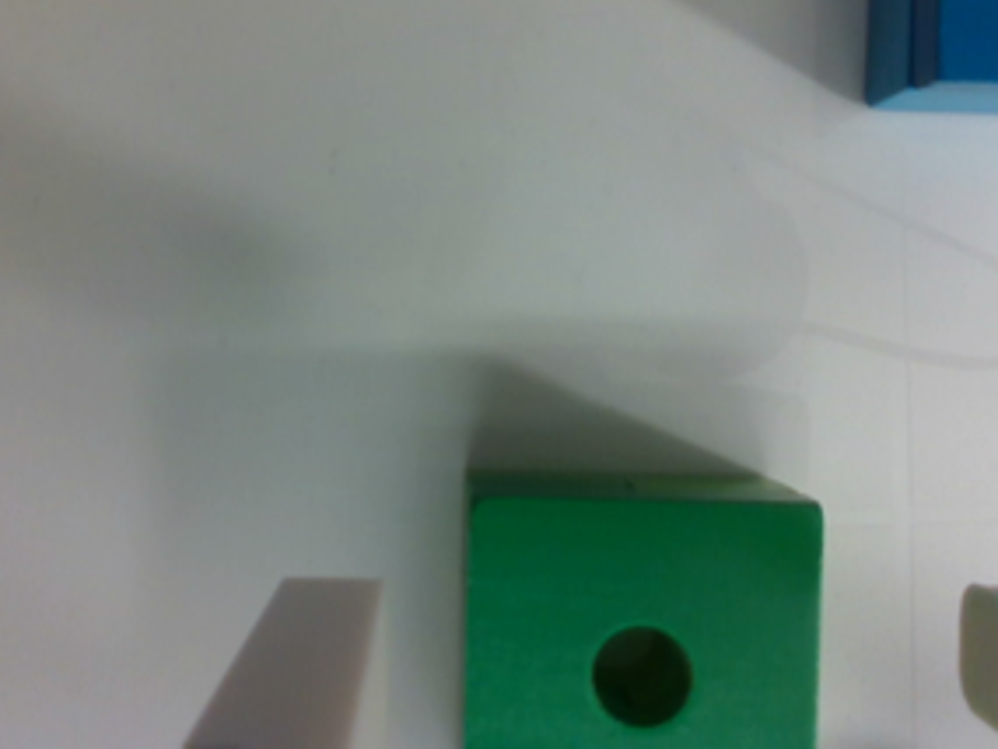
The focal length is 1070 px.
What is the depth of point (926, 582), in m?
0.211
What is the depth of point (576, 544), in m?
0.180
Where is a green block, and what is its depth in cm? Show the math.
Position in the image: (642, 614)
Endpoints: (467, 610), (817, 610)
Apparent size = 817 - 467 = 350 px
Real size ≈ 5.8 cm
Distance = focal length × real size / apparent size = 1070 × 5.8 / 350 = 17.7 cm
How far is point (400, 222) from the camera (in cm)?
20.9
